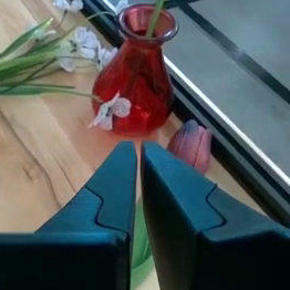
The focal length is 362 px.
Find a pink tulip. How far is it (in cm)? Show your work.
Location: (190, 144)
Edge pixels: (176, 133), (211, 154)
Size in pixels = √((211 − 176)² + (154 − 133)²) = 41 px
Actual size ≈ 2.9 cm
Depth = focal length × actual size ÷ size in pixels = 362 × 2.9 ÷ 41 = 25.6 cm
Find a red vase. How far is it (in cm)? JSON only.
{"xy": [135, 80], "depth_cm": 26.4}
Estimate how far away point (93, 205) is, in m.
0.067
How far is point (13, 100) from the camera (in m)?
0.319
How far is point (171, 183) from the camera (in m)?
0.077
